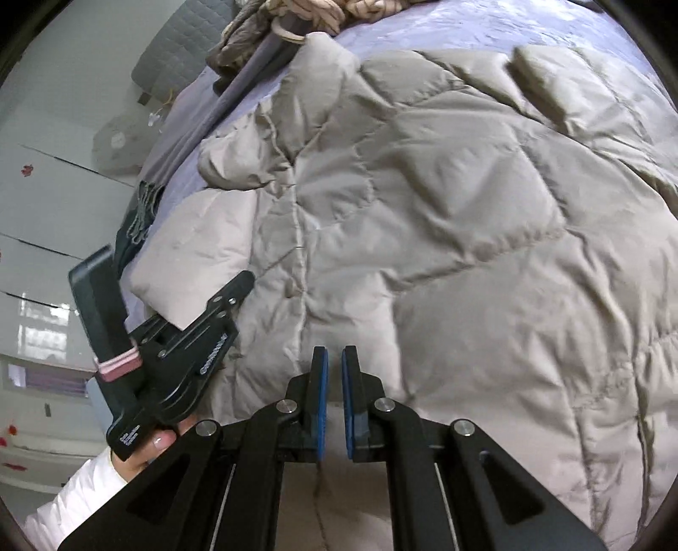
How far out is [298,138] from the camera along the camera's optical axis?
0.20 metres

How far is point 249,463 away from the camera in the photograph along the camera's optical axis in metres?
0.05

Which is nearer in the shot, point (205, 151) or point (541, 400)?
point (541, 400)

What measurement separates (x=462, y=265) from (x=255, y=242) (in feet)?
0.49

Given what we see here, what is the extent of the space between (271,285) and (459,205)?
4.96 inches

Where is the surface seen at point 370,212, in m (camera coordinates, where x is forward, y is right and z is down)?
(0.150, 0.022, -0.045)

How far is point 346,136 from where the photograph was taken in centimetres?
17.6

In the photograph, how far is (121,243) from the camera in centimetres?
65.3

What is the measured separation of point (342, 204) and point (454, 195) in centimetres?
7.2

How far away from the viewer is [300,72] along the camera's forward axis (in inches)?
6.83

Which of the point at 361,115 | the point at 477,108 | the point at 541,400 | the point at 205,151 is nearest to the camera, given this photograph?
the point at 541,400

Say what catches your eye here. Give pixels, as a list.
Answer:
- white sleeve (72, 508)

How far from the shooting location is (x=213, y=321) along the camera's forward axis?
0.14m

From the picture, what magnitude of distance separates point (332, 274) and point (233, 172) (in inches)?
6.06

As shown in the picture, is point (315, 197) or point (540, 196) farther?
point (315, 197)

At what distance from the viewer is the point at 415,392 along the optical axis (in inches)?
4.07

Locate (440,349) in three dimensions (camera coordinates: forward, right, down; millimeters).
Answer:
(104, 46, 27)

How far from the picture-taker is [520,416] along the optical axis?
7.9 centimetres
